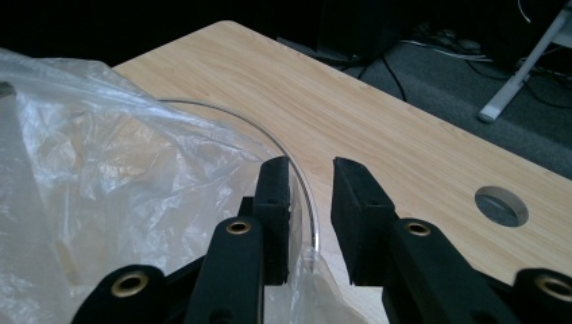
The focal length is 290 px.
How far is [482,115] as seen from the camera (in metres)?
1.306

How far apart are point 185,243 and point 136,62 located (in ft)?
1.425

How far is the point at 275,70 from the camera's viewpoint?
465 mm

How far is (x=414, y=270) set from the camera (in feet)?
0.194

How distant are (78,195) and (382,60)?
5.754ft

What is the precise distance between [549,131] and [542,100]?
0.233m

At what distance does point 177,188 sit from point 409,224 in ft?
0.404

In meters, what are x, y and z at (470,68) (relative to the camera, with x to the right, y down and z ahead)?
(1.019, -0.516, 1.606)

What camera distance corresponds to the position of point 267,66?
1.553 feet

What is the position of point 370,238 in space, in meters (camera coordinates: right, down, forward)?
(0.022, 0.020, 0.077)

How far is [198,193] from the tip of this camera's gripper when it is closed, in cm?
7.3

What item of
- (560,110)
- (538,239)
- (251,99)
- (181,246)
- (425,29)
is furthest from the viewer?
(425,29)

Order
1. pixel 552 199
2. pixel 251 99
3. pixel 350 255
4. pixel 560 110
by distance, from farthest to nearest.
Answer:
1. pixel 560 110
2. pixel 251 99
3. pixel 552 199
4. pixel 350 255

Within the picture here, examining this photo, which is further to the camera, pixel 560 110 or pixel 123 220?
pixel 560 110

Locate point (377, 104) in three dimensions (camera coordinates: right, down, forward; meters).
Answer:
(0.128, -0.080, 0.409)

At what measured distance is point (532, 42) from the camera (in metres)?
1.426

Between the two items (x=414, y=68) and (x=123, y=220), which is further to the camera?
(x=414, y=68)

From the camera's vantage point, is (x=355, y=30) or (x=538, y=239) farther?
(x=355, y=30)

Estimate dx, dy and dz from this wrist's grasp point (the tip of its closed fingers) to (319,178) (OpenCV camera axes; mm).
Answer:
(28, 13, 215)

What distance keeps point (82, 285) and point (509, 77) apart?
1.967 m

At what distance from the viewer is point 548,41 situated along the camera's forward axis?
4.180 ft

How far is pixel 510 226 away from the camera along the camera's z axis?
11.28 inches

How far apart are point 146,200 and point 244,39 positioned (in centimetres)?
44.4

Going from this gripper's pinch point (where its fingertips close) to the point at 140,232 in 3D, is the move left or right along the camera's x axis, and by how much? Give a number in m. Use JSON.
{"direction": "left", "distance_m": 0.087}

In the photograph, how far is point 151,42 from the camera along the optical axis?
0.944 metres

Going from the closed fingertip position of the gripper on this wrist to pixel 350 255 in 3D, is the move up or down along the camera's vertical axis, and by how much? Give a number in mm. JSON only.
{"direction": "down", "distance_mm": 20}

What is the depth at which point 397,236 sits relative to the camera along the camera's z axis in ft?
0.227
